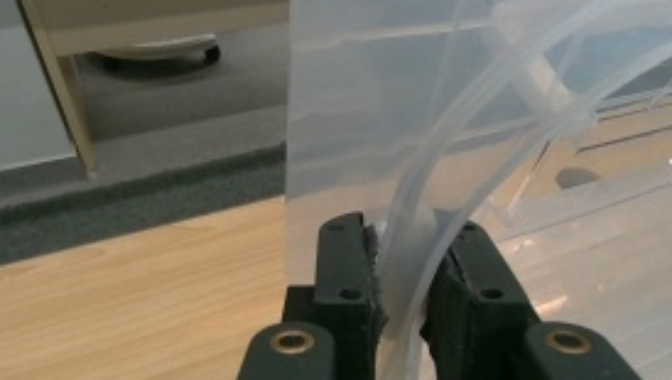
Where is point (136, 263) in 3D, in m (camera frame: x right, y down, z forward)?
(-0.152, 0.056, 0.400)

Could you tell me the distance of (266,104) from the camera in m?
1.683

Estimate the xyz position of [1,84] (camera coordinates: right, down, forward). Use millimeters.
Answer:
(-737, -231, 1185)

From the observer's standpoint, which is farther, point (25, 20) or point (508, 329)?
point (25, 20)

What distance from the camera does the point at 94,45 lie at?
1.234m

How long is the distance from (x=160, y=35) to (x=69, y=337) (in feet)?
3.518

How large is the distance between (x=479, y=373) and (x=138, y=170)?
1.447 m

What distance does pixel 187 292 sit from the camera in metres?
0.380

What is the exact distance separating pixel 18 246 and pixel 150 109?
0.594m

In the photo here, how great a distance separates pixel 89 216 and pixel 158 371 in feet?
3.548

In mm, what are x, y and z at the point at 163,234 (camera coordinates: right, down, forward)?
(-139, 36, 425)

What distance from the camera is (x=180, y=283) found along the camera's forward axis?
1.269 ft

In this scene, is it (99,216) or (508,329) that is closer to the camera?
(508,329)

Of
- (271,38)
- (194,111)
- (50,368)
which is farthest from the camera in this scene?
(271,38)

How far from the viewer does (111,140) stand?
1513mm

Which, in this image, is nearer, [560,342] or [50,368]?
[560,342]

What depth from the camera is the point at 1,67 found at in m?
1.165

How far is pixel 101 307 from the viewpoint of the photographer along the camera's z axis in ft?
1.206

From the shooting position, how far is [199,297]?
378mm

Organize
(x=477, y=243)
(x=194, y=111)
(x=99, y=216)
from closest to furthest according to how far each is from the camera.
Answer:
(x=477, y=243) → (x=99, y=216) → (x=194, y=111)

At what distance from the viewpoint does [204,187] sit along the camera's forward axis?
1392mm

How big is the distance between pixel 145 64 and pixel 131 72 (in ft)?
0.208

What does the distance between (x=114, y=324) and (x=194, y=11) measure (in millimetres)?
1075
